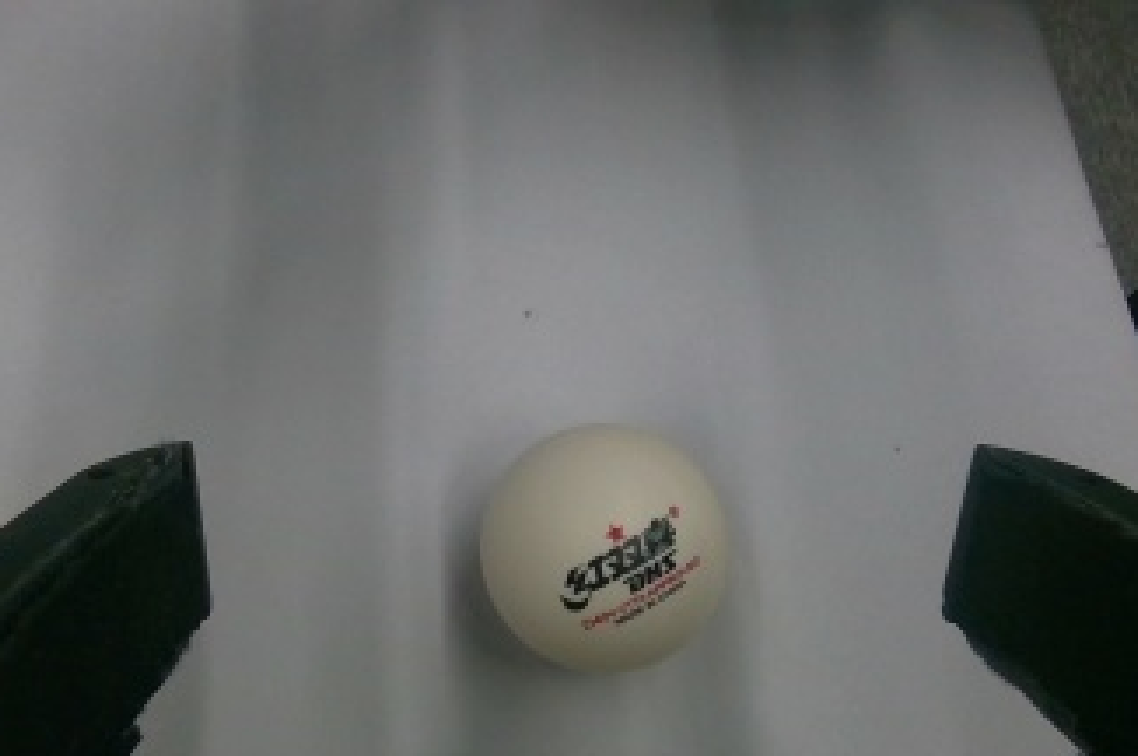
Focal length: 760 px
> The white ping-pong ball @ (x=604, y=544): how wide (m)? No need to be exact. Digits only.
0.04
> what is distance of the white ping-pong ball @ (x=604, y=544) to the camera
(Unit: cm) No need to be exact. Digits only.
11
